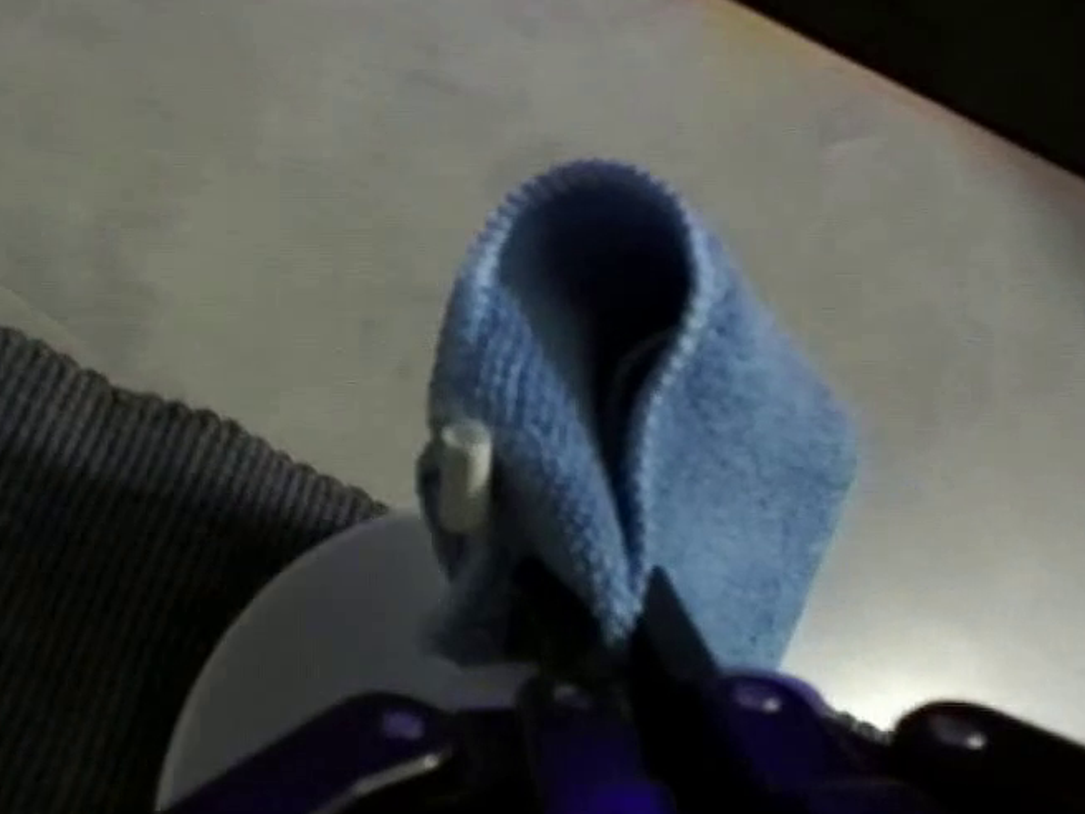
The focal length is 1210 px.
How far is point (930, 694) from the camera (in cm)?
28.0
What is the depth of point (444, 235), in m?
0.28
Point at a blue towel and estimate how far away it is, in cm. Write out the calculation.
Pixel: (654, 404)
Edges: (633, 626), (642, 172)
Size in the image = √((642 − 633)² + (626 − 172)²) = 454 px
Real size ≈ 5.4 cm
Depth = focal length × real size ÷ size in the image = 1210 × 5.4 ÷ 454 = 14.4 cm
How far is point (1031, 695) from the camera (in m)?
0.29
